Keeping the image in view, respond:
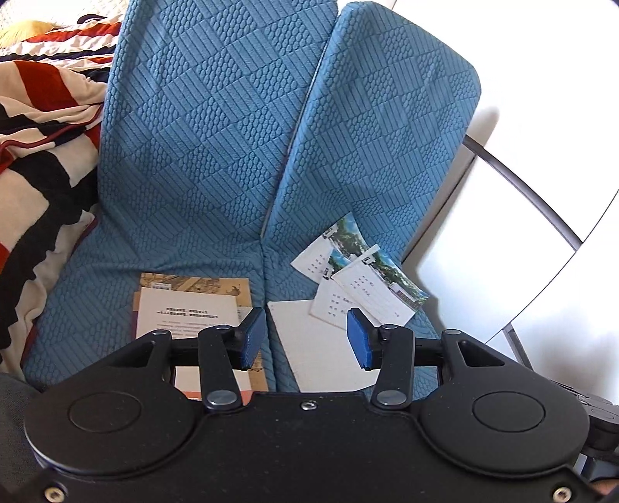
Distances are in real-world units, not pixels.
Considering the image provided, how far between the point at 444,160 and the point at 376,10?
1.124ft

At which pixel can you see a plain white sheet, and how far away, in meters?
(317, 348), 0.436 meters

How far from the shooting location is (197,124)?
0.444 metres

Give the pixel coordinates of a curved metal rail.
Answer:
(522,186)

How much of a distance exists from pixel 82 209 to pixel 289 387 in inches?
18.45

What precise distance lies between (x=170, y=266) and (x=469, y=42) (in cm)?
100.5

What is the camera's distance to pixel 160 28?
0.336m

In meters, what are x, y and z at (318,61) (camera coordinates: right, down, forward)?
(0.020, -0.299, 0.410)

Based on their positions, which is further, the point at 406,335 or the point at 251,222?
the point at 251,222

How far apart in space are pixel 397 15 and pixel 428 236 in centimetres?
56.5

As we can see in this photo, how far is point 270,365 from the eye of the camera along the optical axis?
0.384 m

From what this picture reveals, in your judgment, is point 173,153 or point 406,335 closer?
point 406,335

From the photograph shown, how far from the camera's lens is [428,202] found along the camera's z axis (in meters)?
0.613

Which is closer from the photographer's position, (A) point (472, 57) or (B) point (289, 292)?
(B) point (289, 292)

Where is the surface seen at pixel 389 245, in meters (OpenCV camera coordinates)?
(0.201, 0.005, 0.682)

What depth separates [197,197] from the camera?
520mm

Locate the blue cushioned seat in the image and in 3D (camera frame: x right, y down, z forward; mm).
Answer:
(217, 163), at (-161, -145, 490)

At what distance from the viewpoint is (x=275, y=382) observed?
1.198 feet

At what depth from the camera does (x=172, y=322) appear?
36.2 centimetres

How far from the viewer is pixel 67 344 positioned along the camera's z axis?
0.283m
